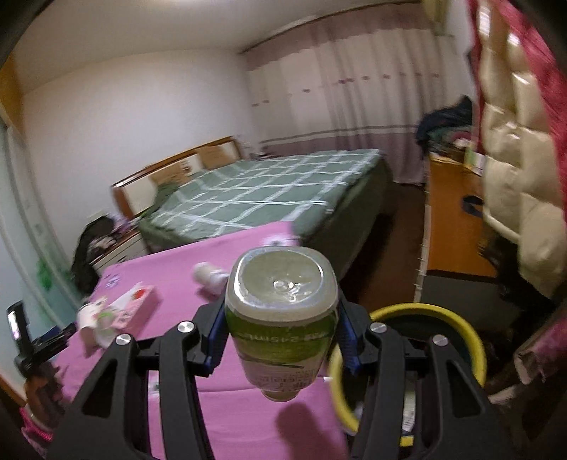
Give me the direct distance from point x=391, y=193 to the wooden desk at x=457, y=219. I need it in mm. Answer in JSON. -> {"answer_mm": 1907}
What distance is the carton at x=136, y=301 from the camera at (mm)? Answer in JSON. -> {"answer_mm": 351}
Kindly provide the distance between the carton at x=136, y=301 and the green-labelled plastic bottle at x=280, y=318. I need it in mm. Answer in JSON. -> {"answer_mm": 409}
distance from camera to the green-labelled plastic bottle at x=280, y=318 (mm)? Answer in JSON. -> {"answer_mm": 81}
